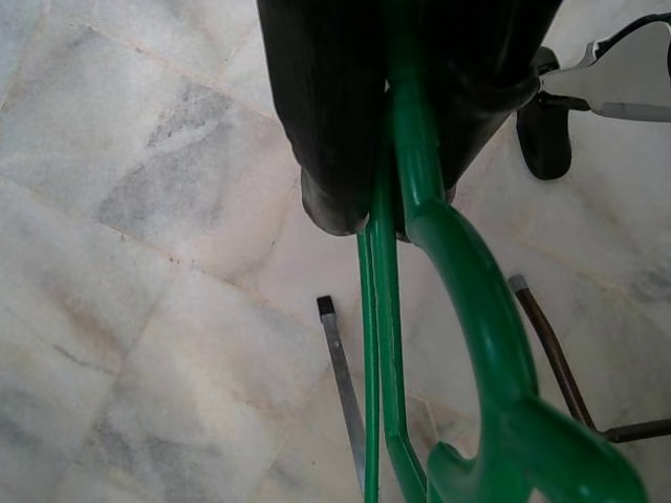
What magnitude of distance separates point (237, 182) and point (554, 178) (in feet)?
1.552

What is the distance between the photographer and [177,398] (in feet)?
2.024

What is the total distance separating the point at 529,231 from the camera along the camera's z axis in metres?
0.623

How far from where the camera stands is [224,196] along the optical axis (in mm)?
605

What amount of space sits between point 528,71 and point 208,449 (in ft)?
2.228

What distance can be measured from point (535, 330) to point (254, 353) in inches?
16.08

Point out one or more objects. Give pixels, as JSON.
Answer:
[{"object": "green hanger", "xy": [462, 303]}]

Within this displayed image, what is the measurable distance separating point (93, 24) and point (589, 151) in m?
0.750

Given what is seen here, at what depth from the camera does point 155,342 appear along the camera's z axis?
0.611 meters

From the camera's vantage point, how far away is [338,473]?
0.634 m

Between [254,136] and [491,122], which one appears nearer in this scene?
[491,122]

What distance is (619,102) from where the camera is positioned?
1.304ft

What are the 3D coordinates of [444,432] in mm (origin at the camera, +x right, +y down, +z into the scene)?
(167, 268, 635)

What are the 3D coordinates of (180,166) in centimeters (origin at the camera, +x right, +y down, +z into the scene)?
(-22.6, -13.5, 59.9)

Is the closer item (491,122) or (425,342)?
(491,122)

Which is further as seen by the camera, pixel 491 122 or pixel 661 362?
pixel 661 362

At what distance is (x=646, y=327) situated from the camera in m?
0.644

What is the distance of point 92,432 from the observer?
2.010 ft
